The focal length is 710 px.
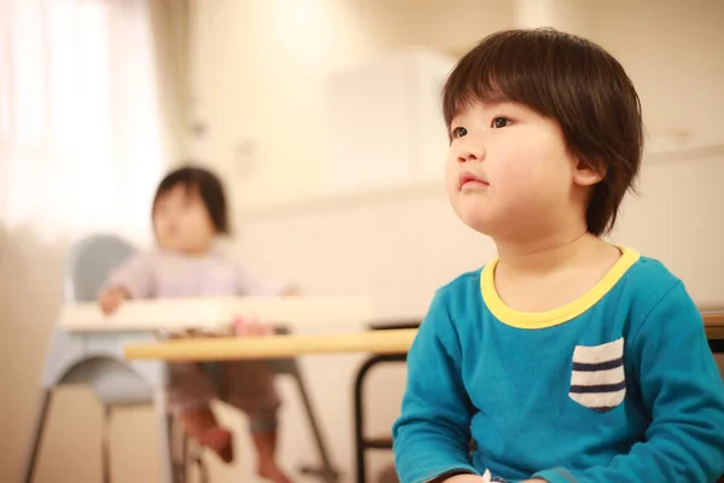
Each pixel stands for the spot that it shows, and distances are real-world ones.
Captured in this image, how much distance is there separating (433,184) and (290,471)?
2.07 feet

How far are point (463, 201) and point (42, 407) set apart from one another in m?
1.06

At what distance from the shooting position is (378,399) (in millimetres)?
1361

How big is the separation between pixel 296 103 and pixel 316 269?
485 mm

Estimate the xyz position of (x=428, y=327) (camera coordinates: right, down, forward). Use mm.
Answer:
(61, 78, 648)

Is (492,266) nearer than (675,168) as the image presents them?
Yes

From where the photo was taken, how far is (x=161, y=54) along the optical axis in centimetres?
151

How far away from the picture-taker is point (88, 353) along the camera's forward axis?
4.16 ft

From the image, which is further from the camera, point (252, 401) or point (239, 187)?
point (239, 187)

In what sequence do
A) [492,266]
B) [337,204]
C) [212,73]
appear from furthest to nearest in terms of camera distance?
[212,73] > [337,204] > [492,266]

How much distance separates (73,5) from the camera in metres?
1.45

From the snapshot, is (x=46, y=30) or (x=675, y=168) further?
(x=46, y=30)

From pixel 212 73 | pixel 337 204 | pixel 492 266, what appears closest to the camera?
pixel 492 266

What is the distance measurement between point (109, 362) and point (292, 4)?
2.63ft

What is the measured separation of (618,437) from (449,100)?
1.02ft

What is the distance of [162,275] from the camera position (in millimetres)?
1312

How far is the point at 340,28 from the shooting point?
147 centimetres

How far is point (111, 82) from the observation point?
1502 mm

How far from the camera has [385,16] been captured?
4.79ft

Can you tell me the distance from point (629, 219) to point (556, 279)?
33cm

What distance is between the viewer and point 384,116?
133 centimetres

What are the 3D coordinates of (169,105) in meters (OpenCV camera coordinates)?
(-0.42, -0.29, 1.54)

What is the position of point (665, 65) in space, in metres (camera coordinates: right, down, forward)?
(0.38, -0.22, 0.89)
